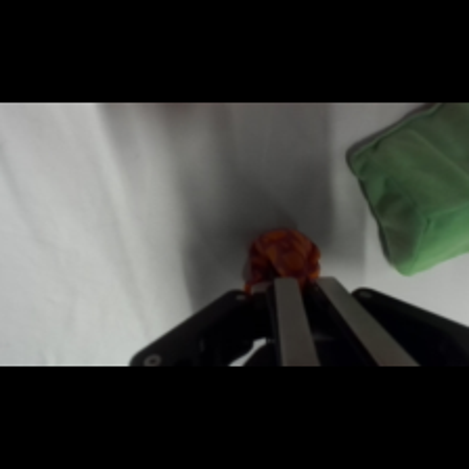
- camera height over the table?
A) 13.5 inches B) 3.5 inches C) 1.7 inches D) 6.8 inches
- D)
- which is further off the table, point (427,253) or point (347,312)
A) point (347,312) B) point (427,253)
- A)
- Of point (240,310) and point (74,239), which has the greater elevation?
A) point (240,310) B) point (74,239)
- A)
